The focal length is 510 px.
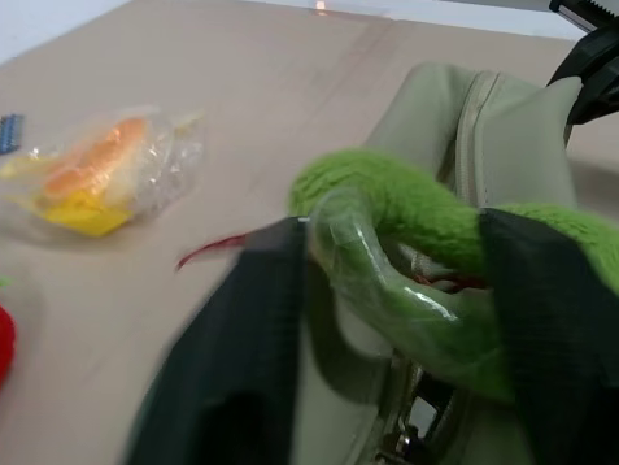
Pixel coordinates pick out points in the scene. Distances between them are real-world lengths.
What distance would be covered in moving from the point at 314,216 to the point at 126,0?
2.497 ft

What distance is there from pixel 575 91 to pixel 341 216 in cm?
14.8

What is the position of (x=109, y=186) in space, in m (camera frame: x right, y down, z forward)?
(-0.131, -0.031, 0.346)

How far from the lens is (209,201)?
38.9cm

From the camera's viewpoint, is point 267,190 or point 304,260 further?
point 267,190

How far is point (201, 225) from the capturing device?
370mm

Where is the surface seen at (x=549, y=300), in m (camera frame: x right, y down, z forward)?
(0.035, 0.010, 0.073)

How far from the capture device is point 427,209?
109 mm

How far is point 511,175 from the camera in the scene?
15.7cm

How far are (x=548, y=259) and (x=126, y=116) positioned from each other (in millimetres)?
349

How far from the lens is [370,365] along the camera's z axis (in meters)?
0.117

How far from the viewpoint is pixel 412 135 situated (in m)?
0.173

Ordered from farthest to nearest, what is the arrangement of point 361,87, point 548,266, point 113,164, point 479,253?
point 361,87, point 113,164, point 479,253, point 548,266

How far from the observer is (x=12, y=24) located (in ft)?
1.946

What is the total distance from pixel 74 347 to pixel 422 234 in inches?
10.09

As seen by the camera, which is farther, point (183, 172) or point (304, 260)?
point (183, 172)

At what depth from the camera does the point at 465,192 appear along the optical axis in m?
0.157

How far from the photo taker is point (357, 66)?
21.27 inches

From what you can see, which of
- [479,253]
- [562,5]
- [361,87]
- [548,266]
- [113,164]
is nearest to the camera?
[548,266]

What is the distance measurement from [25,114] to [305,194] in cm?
49.7

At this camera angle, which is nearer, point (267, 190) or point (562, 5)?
point (562, 5)

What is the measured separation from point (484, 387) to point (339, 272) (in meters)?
0.035

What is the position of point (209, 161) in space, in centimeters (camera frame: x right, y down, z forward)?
(-8.1, -5.9, 42.6)
